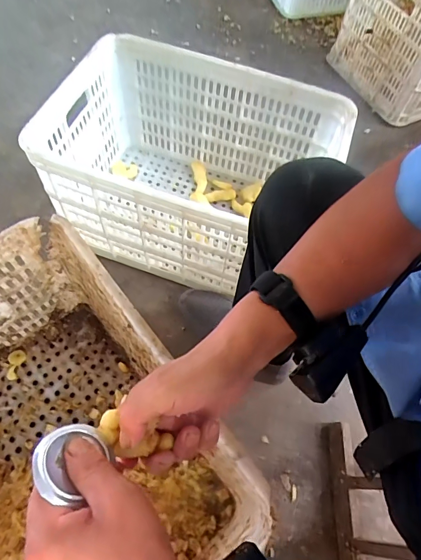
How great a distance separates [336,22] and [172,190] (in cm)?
87.7

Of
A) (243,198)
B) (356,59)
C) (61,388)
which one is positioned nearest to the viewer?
(61,388)

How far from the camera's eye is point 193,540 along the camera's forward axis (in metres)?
0.636

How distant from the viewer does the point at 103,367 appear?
2.499 ft

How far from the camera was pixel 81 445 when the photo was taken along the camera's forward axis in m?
0.292

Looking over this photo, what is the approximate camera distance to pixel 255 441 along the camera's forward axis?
729mm

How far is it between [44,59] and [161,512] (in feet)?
3.790

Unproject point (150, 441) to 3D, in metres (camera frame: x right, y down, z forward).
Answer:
(-0.049, 0.132, 0.323)

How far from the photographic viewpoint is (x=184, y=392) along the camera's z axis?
29.0 cm

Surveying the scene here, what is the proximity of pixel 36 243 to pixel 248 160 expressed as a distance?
1.826 ft

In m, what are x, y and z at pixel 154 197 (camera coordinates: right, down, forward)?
(-0.087, -0.128, 0.618)

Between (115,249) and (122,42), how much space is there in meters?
0.405

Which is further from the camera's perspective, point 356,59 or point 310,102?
point 356,59

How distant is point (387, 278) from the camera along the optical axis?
13.47 inches

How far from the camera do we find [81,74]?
0.743 meters

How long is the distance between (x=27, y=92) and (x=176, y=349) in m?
0.805

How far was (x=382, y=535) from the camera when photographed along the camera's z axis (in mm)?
679

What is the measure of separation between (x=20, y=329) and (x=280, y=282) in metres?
0.583

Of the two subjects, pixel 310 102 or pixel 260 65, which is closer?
pixel 310 102

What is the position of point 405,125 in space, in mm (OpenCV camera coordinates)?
(574, -455, 1166)

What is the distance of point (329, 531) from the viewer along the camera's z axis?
2.209 ft

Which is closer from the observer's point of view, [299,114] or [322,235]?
[322,235]

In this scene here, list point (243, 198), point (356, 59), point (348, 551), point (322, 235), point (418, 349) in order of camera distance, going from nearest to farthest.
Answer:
point (322, 235) → point (418, 349) → point (348, 551) → point (243, 198) → point (356, 59)
